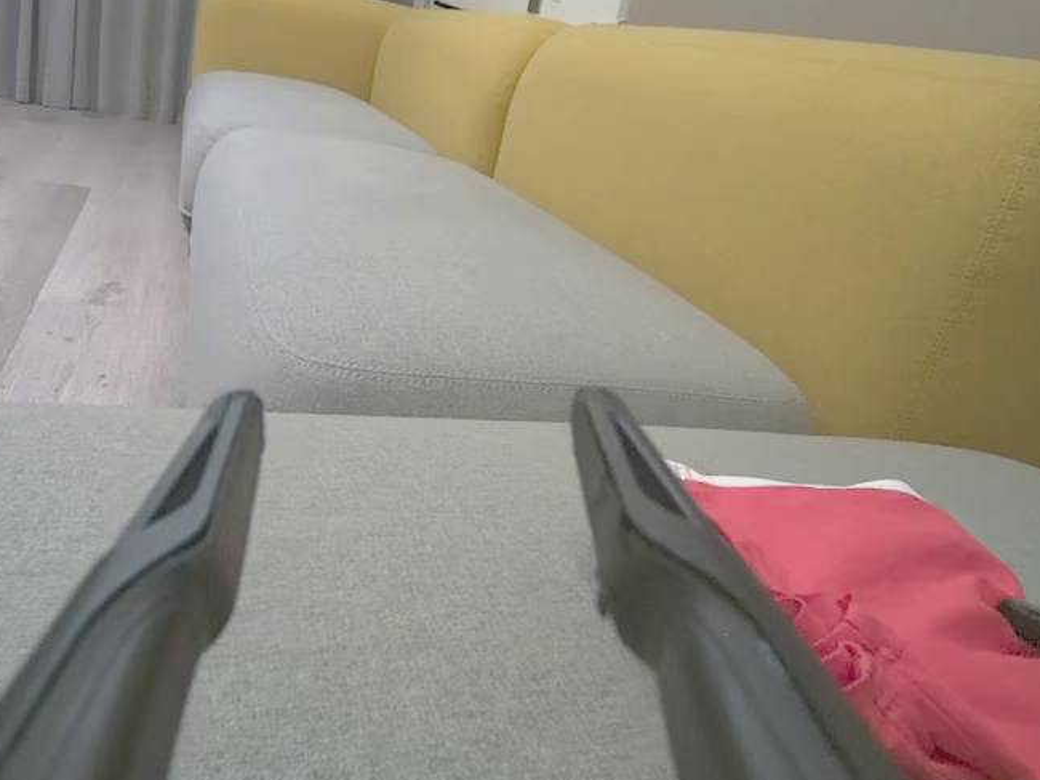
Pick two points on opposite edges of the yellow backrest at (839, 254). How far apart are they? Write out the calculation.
Physical size ~ 41.1 cm
Endpoints: (812, 409), (876, 45)
Size in pixels = sqrt((876 - 812)**2 + (409 - 45)**2) = 370 px
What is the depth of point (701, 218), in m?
1.019
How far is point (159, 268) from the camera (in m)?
1.684
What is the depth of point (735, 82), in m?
1.008
